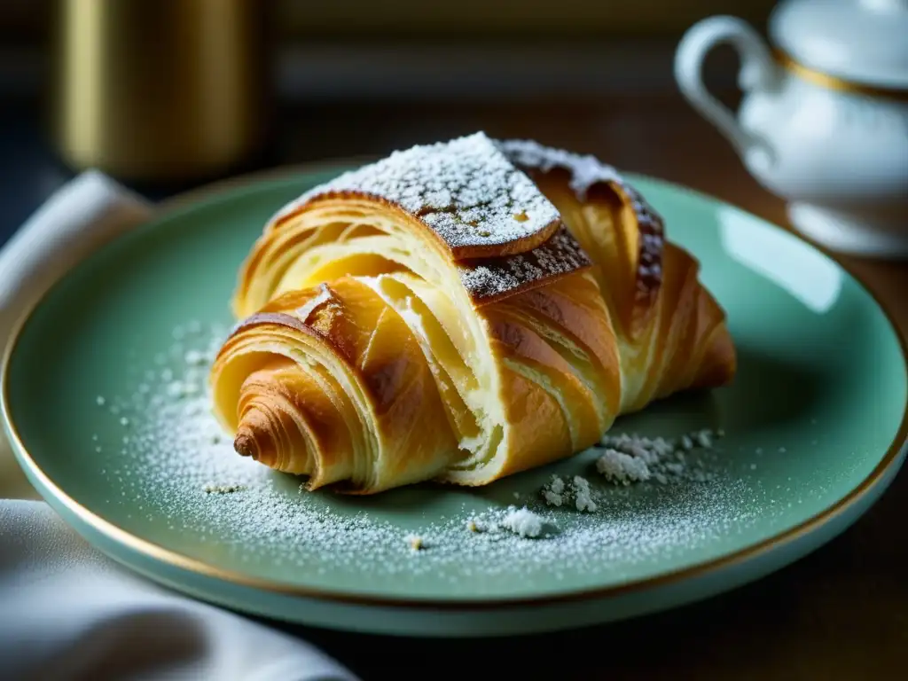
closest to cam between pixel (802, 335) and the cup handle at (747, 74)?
pixel (802, 335)

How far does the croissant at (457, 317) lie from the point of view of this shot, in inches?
18.0 inches

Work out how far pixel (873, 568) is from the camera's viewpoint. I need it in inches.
17.8 inches

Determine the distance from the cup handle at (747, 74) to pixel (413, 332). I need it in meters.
0.203 meters

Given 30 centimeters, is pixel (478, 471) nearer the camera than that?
no

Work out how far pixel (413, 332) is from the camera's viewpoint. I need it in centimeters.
46.0 centimeters

